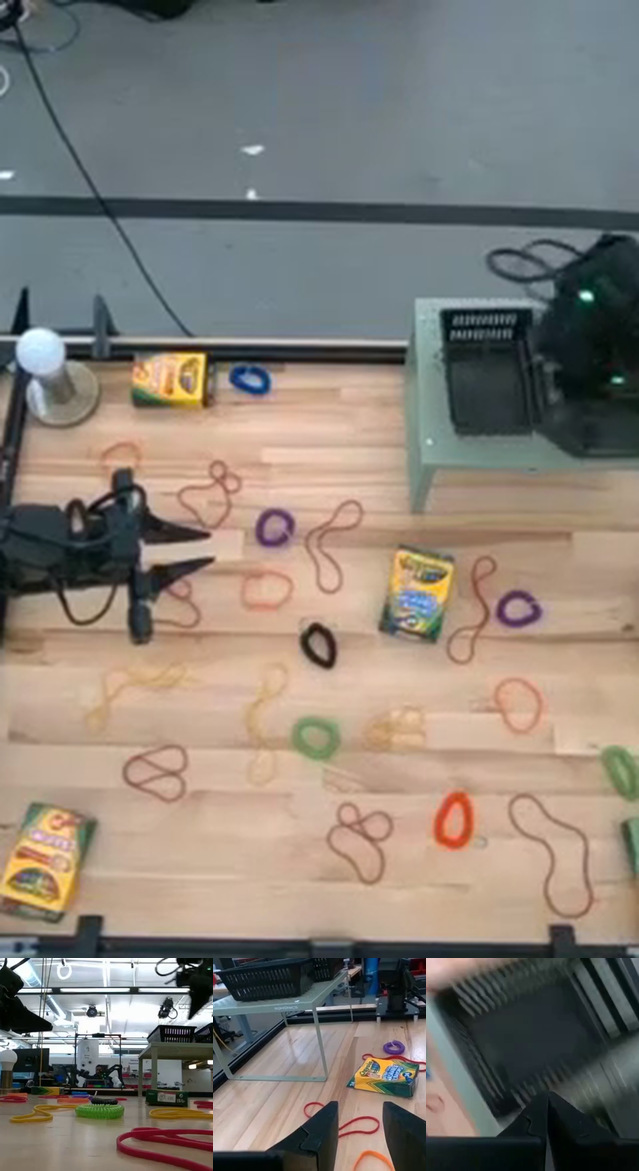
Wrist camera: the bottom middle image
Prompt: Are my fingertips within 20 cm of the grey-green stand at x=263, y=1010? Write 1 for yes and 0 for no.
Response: 0

